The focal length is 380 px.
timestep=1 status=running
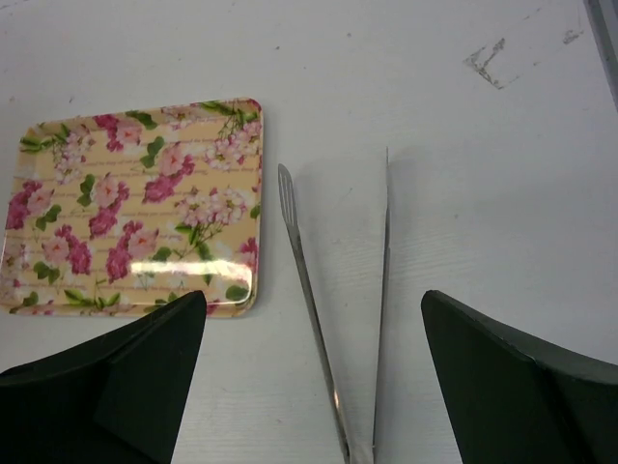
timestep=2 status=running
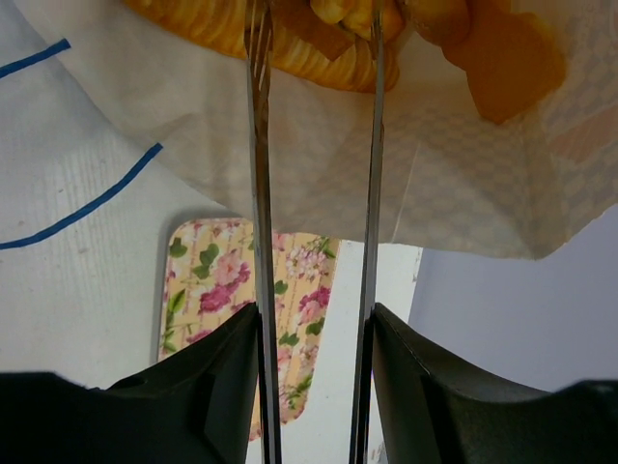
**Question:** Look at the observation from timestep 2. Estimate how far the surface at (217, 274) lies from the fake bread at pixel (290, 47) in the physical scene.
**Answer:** ~21.5 centimetres

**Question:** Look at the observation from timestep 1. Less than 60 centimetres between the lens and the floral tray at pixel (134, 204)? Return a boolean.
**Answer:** true

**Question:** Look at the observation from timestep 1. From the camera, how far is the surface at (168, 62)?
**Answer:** ~41.9 centimetres

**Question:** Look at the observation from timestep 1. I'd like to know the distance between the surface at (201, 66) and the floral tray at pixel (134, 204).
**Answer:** ~16.5 centimetres

